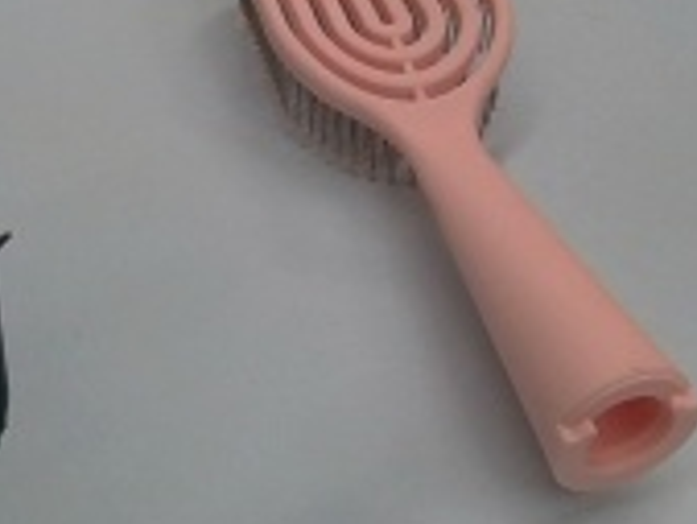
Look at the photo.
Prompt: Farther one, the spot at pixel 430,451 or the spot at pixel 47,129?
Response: the spot at pixel 47,129

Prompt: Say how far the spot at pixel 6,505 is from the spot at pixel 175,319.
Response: 2.1 inches

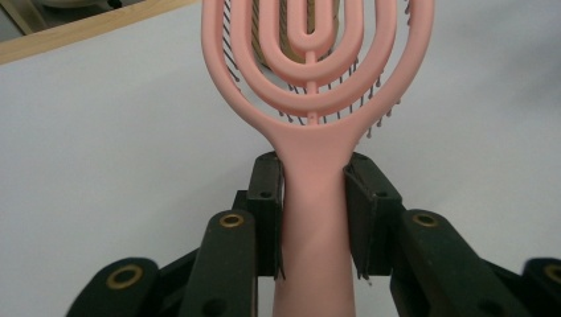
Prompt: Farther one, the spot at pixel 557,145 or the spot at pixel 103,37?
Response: the spot at pixel 103,37

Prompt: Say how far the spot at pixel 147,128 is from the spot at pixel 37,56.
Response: 6.8 inches

